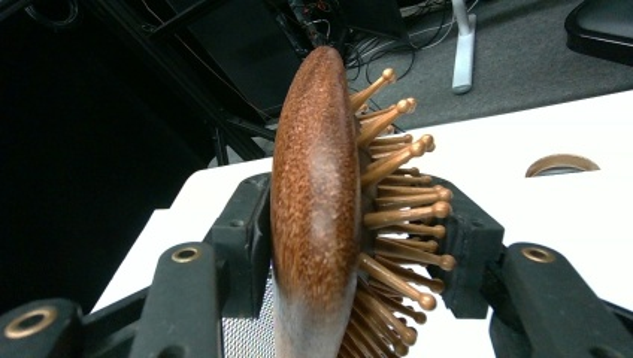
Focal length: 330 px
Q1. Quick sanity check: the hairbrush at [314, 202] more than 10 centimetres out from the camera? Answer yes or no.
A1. no

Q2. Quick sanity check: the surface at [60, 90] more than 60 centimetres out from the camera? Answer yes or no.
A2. yes

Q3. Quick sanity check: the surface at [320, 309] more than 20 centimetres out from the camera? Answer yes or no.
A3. no

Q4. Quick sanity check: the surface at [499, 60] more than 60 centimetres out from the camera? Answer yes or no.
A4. yes

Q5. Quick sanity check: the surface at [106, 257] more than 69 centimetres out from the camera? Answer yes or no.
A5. yes

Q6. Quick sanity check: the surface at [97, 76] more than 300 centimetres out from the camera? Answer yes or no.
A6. no

